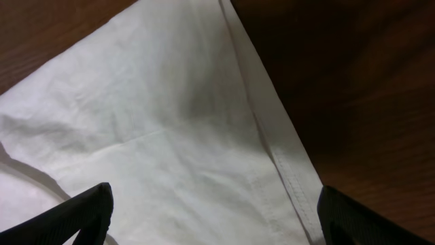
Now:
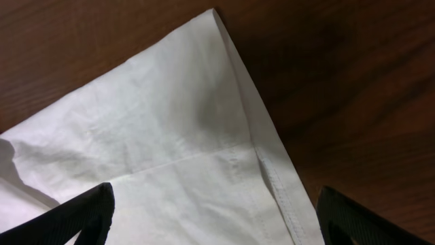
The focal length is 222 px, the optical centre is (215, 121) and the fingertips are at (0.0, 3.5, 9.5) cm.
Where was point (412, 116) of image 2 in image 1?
[426, 68]
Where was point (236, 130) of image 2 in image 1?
[232, 93]
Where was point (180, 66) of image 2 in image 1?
[169, 24]
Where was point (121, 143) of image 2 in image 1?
[109, 111]
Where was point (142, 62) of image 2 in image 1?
[126, 22]
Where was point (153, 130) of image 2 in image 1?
[143, 96]
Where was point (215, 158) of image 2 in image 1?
[209, 123]
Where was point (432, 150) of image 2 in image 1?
out of view
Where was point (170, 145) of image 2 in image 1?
[161, 112]
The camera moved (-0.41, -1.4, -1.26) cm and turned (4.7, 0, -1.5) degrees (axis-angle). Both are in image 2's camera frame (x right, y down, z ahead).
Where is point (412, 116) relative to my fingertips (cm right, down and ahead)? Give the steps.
Same point in image 1: (426, 68)
Lens distortion: small
Corrected for the turn = (426, 68) rotated by (-4.7, 0, 1.5) degrees = (424, 92)
Shift in y = 92 − 116 = -24 px
Pixels from centre = 92 − 121 = -29 px
Depth = (focal length × move down − pixels from centre × move ahead) / shift = (222 × (-1.4) − (-29) × (-1.26)) / (-24) = (-310.8 − 36.54) / (-24) = -347.34 / (-24) = 14.5 cm
Right of the camera ≈ 13.1 cm
Down from the camera ≈ -0.3 cm
Offset = (right, down, depth) − fingertips = (13.1, -0.3, 14.5) − (0.0, 3.5, 9.5) = (13.1, -3.8, 5.0) cm
Between the fingers? no
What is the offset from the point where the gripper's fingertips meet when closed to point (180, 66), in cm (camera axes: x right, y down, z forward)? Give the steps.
Same point in image 1: (169, 24)
Lens distortion: small
Corrected for the turn = (169, 24) rotated by (-4.7, 0, 1.5) degrees = (173, 44)
Shift in y = 44 − 66 = -22 px
Pixels from centre = 44 − 121 = -77 px
Depth = (focal length × move down − pixels from centre × move ahead) / shift = (222 × (-1.4) − (-77) × (-1.26)) / (-22) = (-310.8 − 97.02) / (-22) = -407.82 / (-22) = 18.5 cm
Right of the camera = (x − centre x) × depth / focal length = (180 − 215) × 18.5 / 222 = -2.9 cm
Down from the camera = (y − centre y) × depth / focal length = (66 − 121) × 18.5 / 222 = -4.6 cm
Offset = (right, down, depth) − fingertips = (-2.9, -4.6, 18.5) − (0.0, 3.5, 9.5) = (-2.9, -8.1, 9.0) cm
Between the fingers? no
